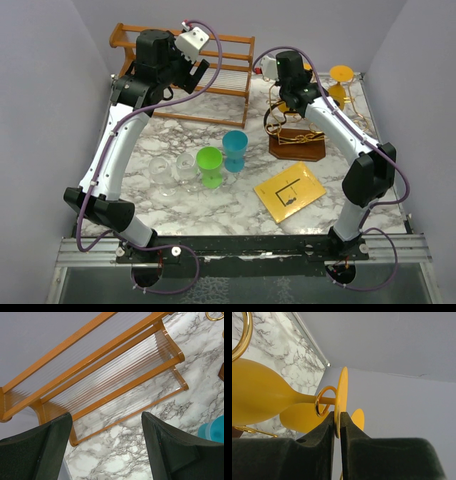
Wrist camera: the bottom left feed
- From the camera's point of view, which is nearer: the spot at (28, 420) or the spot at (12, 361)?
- The spot at (12, 361)
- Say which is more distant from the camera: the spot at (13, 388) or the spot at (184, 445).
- The spot at (13, 388)
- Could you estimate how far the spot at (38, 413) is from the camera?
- 47.5 centimeters
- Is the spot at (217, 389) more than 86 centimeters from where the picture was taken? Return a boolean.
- False
